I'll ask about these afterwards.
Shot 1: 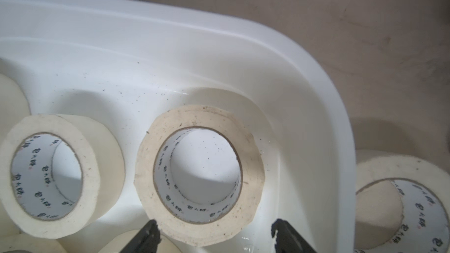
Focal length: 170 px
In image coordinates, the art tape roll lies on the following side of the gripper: left.
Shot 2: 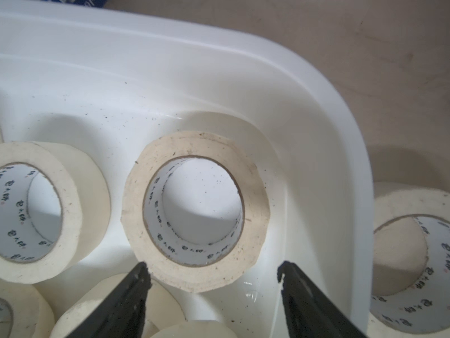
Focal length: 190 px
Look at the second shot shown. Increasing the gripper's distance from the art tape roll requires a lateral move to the right.
